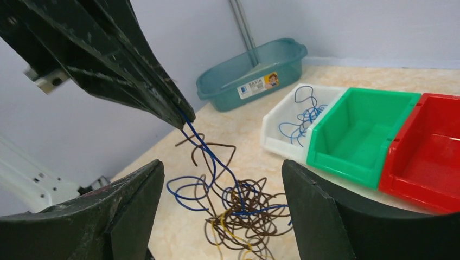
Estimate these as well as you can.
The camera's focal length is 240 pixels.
(1) If this photo were cut into a left photo and a right photo, which one, left or right, would the red plastic bin @ (420, 173) mostly fit into?
Solution: right
(2) Suppose a fan blew on the red plastic bin @ (420, 173) from the side that faces the centre of the picture. Which way would it get pushed, right or left?
Solution: right
